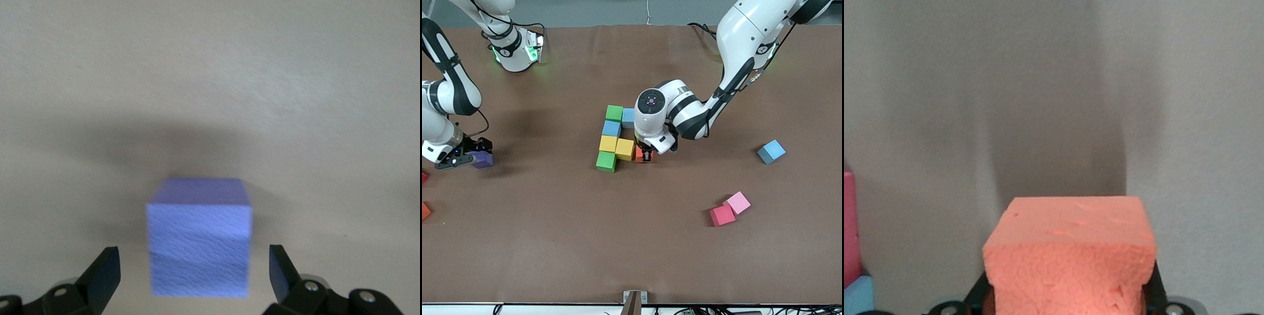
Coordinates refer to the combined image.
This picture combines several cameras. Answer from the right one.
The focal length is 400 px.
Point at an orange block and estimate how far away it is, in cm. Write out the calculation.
Location: (1068, 243)
Opposite edges: (994, 291), (1141, 291)
Size in the image = 1141 - 994 = 147 px
Physical size ~ 5.0 cm
Distance from the camera = focal length * physical size / size in the image = 400 * 5.0 / 147 = 13.6 cm
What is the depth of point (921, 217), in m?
0.219
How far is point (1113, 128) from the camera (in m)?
0.207
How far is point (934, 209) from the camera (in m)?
0.218
